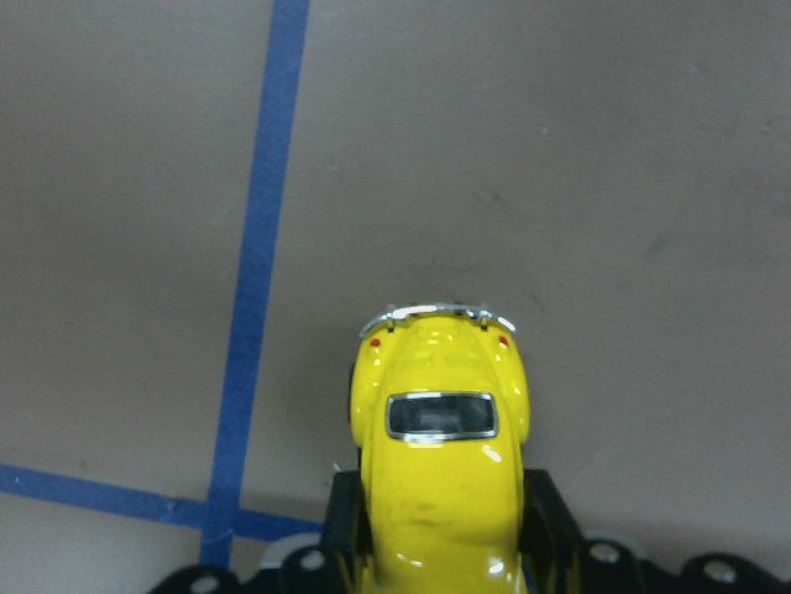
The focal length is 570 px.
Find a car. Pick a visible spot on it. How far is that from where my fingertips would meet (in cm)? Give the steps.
Where the fingertips would meet: pixel (440, 504), depth ≈ 16.0 cm
Car: pixel (438, 396), depth ≈ 13.4 cm
Ahead = object depth − fingertip depth = 13.4 − 16.0 = -2.6 cm
Right of the fingertips ≈ -0.2 cm
Down from the fingertips ≈ -3.4 cm
Distance = √(ahead² + right² + down²) = √((-2.6)² + (-0.2)² + (-3.4)²) = 4.3 cm
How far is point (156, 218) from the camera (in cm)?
17.0
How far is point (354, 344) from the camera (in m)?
0.174
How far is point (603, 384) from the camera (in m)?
0.173
